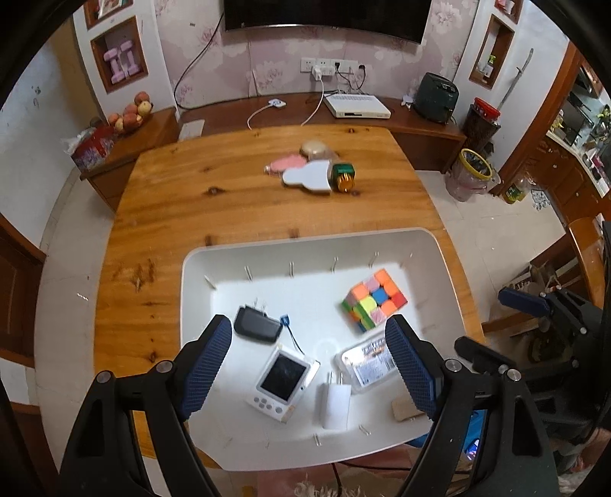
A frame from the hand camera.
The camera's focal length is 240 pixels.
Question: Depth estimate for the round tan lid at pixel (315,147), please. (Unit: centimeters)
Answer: roughly 43.0cm

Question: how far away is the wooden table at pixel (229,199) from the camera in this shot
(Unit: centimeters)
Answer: roughly 37.9cm

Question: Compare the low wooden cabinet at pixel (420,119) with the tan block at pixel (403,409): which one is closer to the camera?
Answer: the tan block

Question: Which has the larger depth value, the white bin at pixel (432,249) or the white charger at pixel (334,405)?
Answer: the white bin

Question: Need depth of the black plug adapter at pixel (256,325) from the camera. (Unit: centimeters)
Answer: roughly 26.6cm

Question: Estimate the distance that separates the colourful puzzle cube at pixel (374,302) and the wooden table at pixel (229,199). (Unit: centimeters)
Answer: roughly 28.5cm

